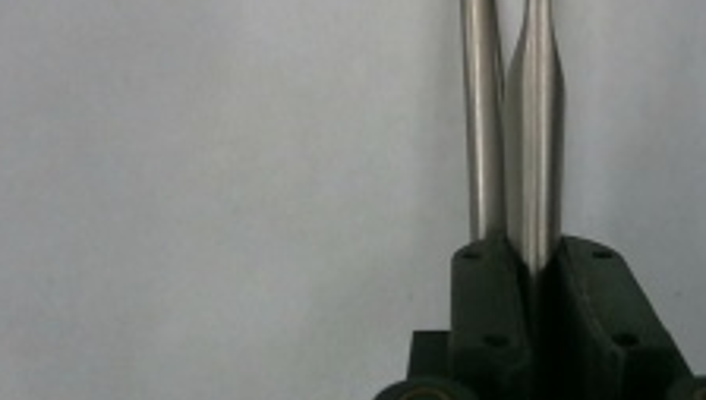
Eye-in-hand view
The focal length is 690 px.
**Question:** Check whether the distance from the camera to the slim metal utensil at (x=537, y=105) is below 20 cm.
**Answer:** Yes.

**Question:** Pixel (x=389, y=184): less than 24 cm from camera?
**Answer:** Yes.

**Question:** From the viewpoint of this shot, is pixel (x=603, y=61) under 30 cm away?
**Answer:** Yes.

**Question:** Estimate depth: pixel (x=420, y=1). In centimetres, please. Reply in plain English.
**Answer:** About 11.6 cm from the camera.

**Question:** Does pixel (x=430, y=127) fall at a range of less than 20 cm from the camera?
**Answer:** Yes.

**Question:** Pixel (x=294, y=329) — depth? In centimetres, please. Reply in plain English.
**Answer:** It's about 12.4 cm away.

